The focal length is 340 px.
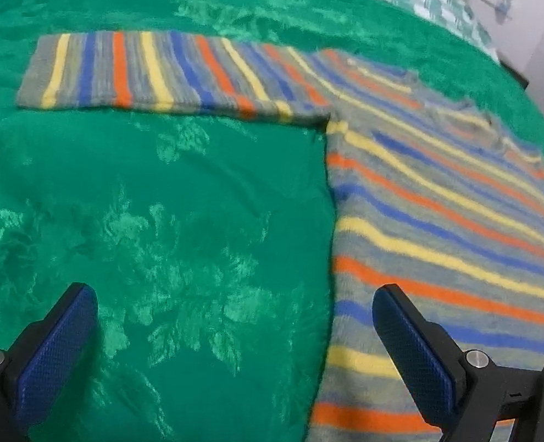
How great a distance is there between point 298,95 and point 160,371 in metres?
0.23

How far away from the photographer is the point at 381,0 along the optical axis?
788 mm

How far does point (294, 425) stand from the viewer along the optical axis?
12.6 cm

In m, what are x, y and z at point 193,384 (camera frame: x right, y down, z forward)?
(-0.030, 0.067, 0.125)

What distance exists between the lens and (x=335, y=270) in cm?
17.7

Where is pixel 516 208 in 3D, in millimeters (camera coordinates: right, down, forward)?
(257, -6, 288)

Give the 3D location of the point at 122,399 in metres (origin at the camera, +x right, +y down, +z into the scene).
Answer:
(-0.056, 0.072, 0.111)

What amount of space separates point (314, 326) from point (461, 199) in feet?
0.61

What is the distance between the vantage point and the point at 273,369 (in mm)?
140

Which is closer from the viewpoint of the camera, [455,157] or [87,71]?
[87,71]

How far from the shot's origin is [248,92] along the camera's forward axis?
24.4 centimetres

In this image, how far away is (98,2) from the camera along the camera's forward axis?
28.9 centimetres

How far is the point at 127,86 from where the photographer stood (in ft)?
0.68

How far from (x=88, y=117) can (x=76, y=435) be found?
0.18 m

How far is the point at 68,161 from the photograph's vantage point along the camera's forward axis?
0.16 meters

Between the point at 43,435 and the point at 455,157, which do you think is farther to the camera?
the point at 455,157

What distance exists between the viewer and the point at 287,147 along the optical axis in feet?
0.75

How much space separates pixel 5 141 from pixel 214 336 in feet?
0.55

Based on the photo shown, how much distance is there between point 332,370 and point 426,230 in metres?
0.12

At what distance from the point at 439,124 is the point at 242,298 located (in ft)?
0.98

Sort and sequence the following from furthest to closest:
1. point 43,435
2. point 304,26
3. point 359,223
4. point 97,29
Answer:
point 304,26 → point 97,29 → point 359,223 → point 43,435

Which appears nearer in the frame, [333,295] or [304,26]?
[333,295]

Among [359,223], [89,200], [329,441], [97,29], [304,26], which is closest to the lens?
[329,441]
